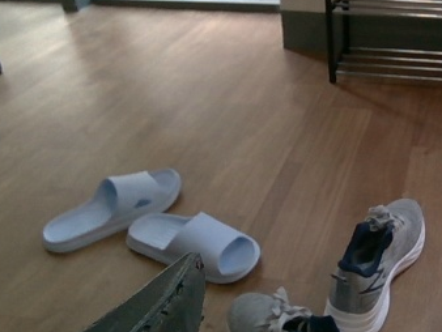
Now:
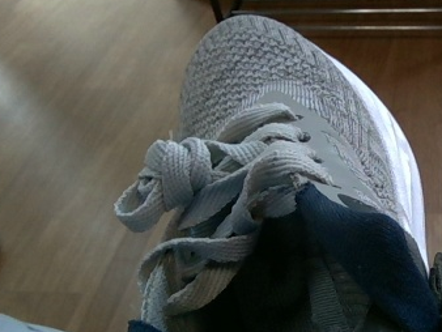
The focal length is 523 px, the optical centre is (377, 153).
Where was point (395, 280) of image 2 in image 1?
on the gripper
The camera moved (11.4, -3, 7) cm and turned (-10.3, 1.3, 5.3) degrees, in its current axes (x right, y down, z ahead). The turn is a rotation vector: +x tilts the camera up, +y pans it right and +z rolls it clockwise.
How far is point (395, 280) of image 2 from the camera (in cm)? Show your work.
Same point in image 1: it moves with the camera, so can't triangulate
Estimated depth ≈ 8.0 cm
